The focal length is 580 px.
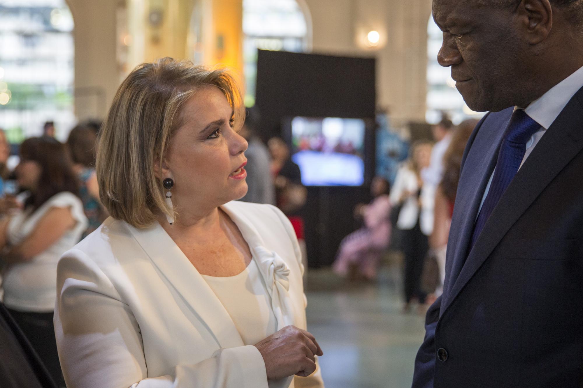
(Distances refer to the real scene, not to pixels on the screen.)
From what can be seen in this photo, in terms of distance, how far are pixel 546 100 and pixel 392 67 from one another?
13228mm

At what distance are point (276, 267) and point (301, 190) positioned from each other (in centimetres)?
498

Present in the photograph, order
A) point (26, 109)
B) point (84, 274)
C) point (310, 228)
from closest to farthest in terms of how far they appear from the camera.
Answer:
point (84, 274)
point (310, 228)
point (26, 109)

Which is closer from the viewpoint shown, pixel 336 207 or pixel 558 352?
pixel 558 352

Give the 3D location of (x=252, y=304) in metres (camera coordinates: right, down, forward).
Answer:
(-0.11, 0.32, 1.67)

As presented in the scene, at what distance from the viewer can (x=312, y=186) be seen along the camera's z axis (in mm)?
9328

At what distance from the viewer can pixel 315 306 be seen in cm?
667

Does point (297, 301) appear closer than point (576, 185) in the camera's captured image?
No

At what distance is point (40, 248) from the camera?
3.16m

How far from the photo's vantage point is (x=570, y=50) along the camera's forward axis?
1.20 m

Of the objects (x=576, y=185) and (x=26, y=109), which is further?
(x=26, y=109)

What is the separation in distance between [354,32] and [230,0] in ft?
27.0

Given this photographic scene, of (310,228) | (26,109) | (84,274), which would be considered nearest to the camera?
(84,274)

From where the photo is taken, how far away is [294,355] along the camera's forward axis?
1.52m

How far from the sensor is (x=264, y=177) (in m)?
4.66

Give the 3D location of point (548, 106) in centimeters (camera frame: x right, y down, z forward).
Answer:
(55, -19, 124)

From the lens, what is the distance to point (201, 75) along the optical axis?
167 centimetres

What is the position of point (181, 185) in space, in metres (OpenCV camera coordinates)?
(-0.32, -0.03, 1.67)

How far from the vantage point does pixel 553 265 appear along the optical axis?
1.13 meters

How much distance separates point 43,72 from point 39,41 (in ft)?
2.61

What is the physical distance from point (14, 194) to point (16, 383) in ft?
12.5

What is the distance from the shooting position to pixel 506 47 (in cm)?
122

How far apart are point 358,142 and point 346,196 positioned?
94 centimetres
